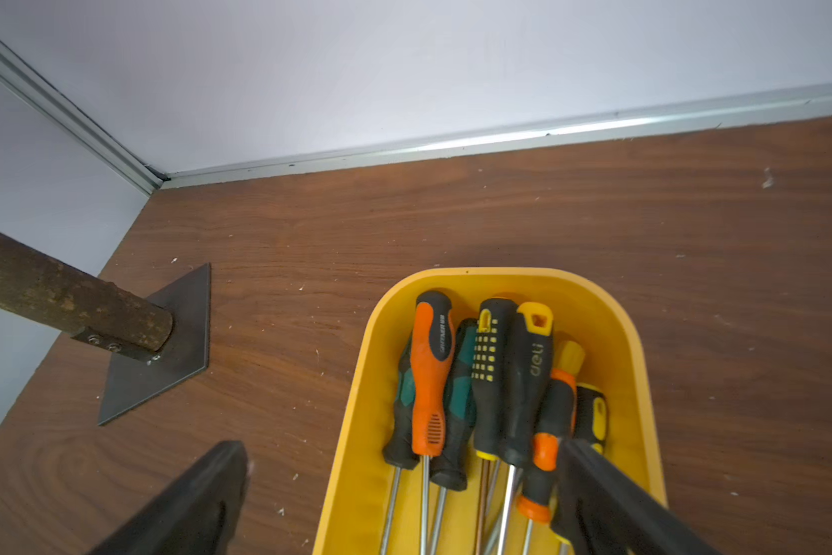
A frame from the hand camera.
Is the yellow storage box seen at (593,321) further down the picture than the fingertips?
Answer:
no
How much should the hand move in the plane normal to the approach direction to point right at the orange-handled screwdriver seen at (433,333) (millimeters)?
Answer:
25 mm right, then 51 mm down
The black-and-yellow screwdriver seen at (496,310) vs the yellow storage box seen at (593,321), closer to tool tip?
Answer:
the black-and-yellow screwdriver
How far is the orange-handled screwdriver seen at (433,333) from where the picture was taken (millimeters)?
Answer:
roughly 231 mm
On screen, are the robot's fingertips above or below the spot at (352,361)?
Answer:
below
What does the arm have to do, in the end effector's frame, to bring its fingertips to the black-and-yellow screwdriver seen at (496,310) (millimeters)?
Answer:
65 mm right, then 33 mm down, then 126 mm forward
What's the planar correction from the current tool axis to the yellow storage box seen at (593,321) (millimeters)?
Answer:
125 mm right, then 35 mm down
